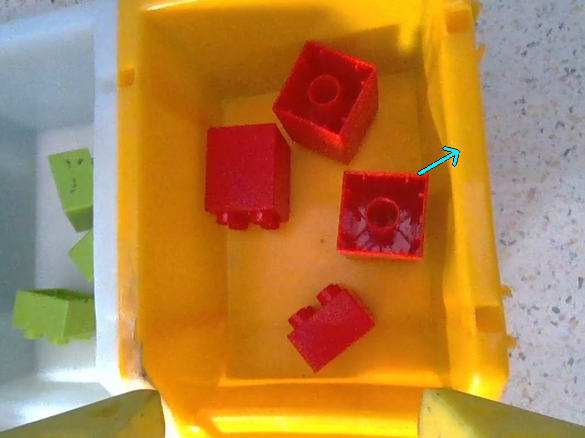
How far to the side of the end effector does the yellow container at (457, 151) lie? right 4.9 cm
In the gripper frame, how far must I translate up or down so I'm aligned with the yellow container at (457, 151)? up 4.4 cm
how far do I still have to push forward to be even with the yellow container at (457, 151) 5.7 cm
